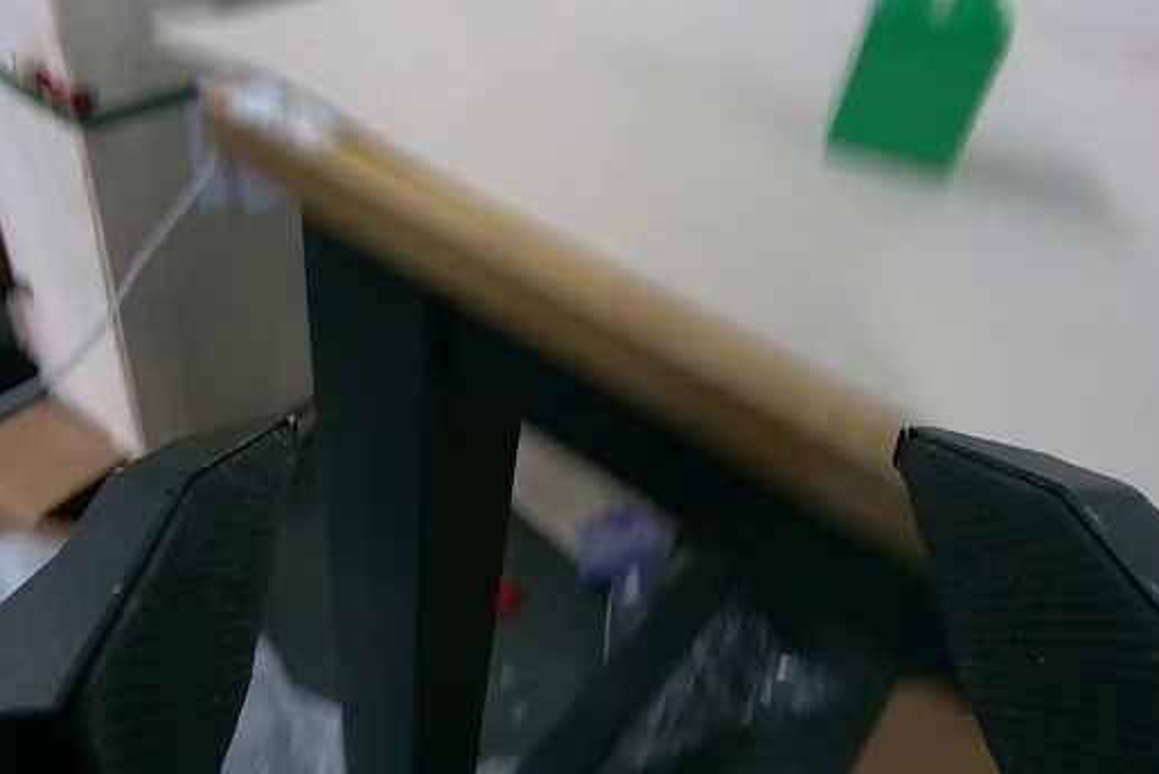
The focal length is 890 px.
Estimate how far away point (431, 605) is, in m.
0.349
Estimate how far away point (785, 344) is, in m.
0.180
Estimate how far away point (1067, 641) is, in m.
0.074
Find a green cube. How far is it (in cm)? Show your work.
Pixel: (921, 62)
Endpoints: (861, 42), (990, 83)
Apparent span = √((990 − 861)² + (83 − 42)²) = 135 px
Physical span ≈ 3.3 cm
Distance from the camera = focal length × physical span / apparent span = 890 × 3.3 / 135 = 21.8 cm
